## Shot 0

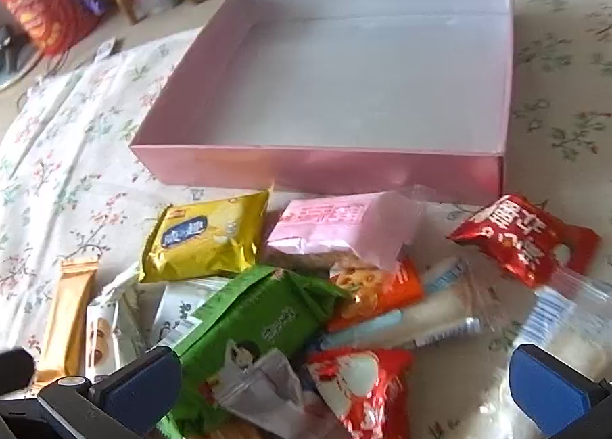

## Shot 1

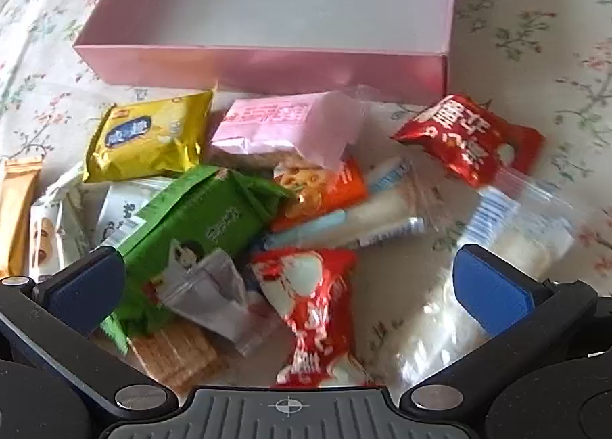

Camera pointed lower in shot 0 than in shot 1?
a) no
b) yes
a) no
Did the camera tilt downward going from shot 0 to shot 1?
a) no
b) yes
b) yes
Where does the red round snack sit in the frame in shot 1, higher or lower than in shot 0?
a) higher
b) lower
a) higher
